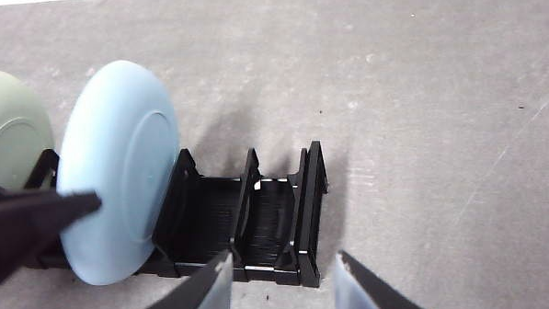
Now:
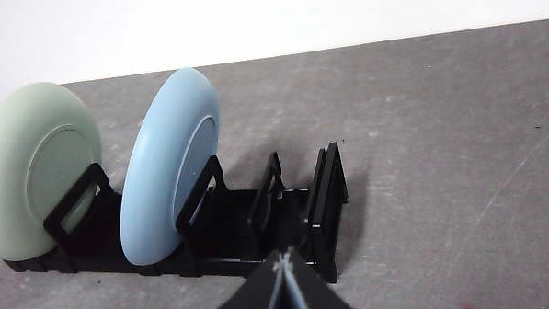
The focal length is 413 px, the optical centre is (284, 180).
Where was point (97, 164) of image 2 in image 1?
[50, 149]
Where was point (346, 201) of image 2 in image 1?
[326, 192]
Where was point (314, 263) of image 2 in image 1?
[297, 272]
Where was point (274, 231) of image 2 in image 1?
[254, 227]
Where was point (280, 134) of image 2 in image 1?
[252, 99]
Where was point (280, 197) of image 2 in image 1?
[257, 187]
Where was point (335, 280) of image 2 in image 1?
[317, 285]
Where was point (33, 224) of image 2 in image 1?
out of view
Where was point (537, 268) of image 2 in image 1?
[510, 276]
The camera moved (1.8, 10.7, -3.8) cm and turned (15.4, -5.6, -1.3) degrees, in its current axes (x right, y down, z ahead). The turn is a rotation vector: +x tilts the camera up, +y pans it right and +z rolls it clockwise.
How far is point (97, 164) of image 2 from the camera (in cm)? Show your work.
Same point in image 1: (50, 149)
Lens distortion: small
Corrected for the turn = (50, 149) rotated by (-15.4, 5.6, 1.3) degrees = (97, 255)
Shift in y = 255 - 164 = 91 px
Pixels from centre = 255 - 180 = 75 px
Depth = (focal length * move down - pixels from centre * move ahead) / shift = (413 * 10.7 - 75 * (-3.8)) / 91 = (4419.1 - (-285)) / 91 = 4704.1 / 91 = 51.7 cm
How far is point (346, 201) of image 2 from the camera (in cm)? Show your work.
Same point in image 1: (326, 192)
Lens distortion: small
Corrected for the turn = (326, 192) rotated by (-15.4, 5.6, 1.3) degrees = (369, 309)
Shift in y = 309 - 201 = 108 px
Pixels from centre = 309 - 180 = 129 px
Depth = (focal length * move down - pixels from centre * move ahead) / shift = (413 * 10.7 - 129 * (-3.8)) / 108 = (4419.1 - (-490.2)) / 108 = 4909.3 / 108 = 45.5 cm
